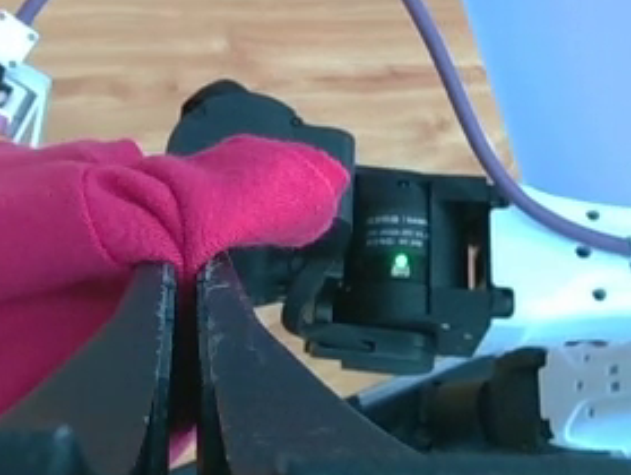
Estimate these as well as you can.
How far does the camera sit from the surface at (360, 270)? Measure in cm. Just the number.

37.3

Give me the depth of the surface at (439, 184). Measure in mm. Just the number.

385

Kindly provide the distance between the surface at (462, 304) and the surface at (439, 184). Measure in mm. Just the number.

53

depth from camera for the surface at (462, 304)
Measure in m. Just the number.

0.366

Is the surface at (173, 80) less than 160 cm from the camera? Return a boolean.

true

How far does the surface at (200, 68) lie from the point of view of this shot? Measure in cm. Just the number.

68.1

